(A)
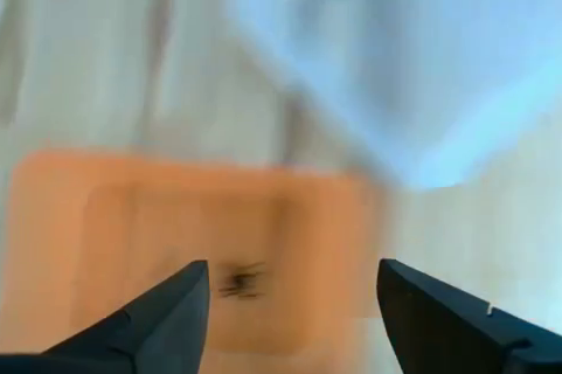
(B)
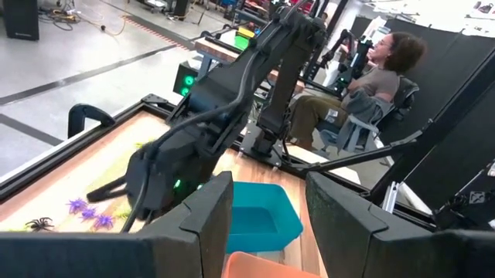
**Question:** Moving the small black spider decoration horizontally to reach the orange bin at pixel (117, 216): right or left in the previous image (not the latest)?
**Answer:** Left

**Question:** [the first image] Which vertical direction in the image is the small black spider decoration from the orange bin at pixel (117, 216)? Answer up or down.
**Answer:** Down

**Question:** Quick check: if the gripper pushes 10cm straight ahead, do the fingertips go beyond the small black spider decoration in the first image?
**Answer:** Nope

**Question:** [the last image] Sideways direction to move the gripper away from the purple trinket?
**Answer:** Right

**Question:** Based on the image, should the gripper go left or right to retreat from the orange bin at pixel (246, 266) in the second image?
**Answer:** Right

